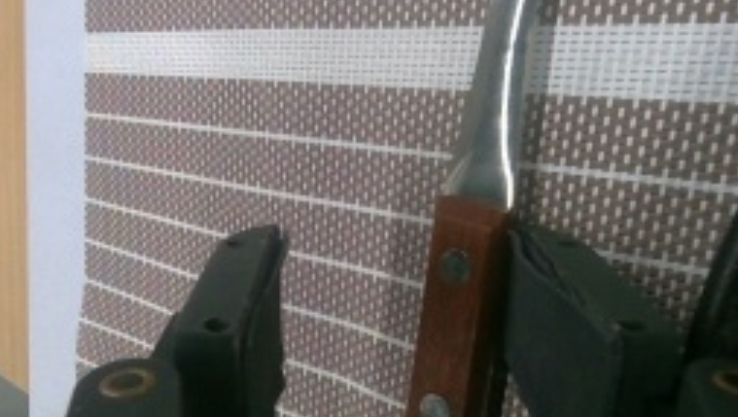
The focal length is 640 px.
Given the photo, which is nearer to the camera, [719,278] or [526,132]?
[719,278]

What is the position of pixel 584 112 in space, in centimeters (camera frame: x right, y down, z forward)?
(3.5, -1.5, 10.5)

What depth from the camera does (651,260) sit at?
0.10 meters

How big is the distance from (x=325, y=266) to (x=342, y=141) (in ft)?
0.09

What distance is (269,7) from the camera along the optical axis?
14.1 centimetres

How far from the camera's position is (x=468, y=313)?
3.96 inches

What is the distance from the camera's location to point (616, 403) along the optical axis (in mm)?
68

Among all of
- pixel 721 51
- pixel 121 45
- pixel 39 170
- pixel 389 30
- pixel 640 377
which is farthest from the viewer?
pixel 39 170

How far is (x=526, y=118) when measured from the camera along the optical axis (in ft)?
0.36

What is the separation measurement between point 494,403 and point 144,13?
5.17 inches

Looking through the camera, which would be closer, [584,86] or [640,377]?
[640,377]

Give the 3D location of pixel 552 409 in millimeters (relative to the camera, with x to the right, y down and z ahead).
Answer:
(23, 26, 80)

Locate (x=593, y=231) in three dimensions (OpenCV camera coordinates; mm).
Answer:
(37, 4, 106)

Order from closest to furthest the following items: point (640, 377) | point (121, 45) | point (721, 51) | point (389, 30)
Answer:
point (640, 377), point (721, 51), point (389, 30), point (121, 45)

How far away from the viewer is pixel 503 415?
11.7cm

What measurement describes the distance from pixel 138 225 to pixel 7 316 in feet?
0.46

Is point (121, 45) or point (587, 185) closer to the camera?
point (587, 185)

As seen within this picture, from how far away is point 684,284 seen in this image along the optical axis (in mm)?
99

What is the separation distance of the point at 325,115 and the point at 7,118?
0.18 meters

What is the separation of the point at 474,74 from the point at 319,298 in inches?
2.33

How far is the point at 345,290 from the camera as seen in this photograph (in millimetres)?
136

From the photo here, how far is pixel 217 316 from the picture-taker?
7.7cm

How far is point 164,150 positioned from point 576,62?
0.11 metres
